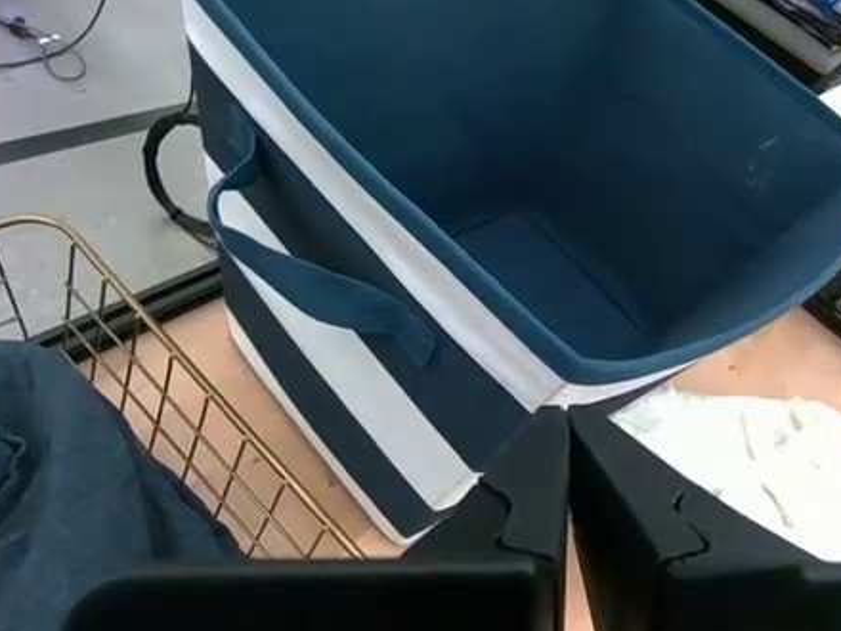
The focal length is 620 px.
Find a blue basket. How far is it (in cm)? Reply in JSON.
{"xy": [543, 190], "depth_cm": 63.4}
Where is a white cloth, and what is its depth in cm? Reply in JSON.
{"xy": [776, 454], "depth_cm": 50.4}
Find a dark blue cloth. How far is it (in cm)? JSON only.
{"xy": [37, 505], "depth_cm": 24.9}
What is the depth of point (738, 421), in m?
0.532
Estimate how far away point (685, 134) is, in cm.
52.5
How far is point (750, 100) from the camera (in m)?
0.485
